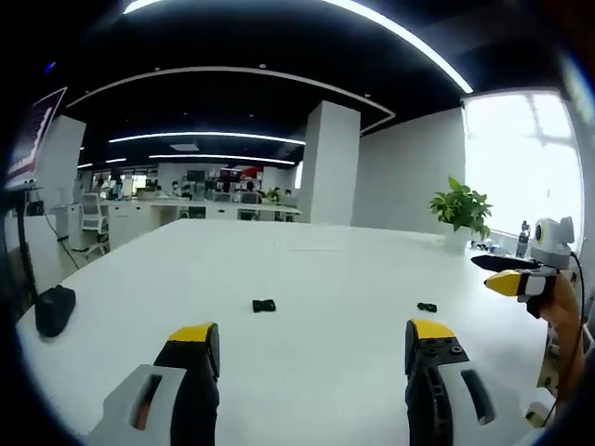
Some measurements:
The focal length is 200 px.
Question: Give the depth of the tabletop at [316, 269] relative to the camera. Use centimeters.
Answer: ~40.6 cm

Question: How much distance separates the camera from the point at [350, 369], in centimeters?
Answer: ~14.5 cm

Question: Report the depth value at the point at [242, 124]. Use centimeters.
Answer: ~395.5 cm

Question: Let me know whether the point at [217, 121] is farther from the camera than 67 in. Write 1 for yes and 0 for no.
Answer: 1

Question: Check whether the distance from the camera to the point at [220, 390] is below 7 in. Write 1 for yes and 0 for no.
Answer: 1

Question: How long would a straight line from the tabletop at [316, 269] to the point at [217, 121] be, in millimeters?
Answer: ~4769 mm

